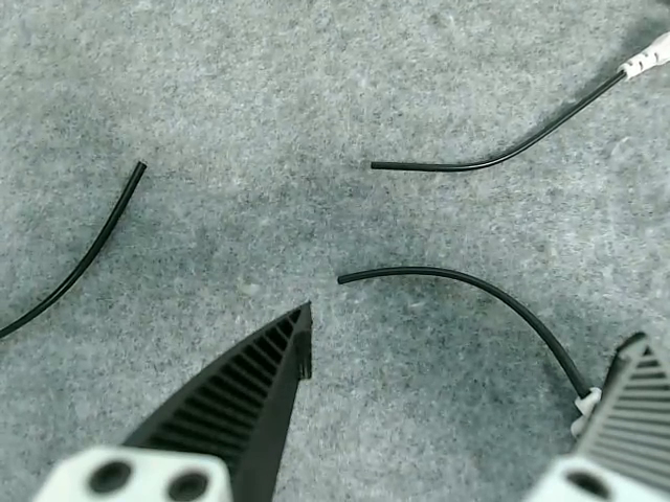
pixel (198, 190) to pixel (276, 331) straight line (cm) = 13.5
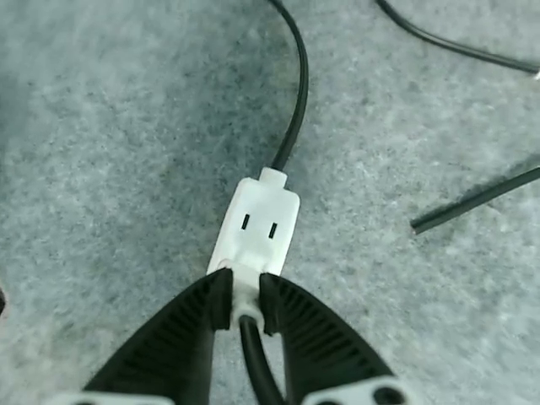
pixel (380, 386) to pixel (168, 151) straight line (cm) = 13.6
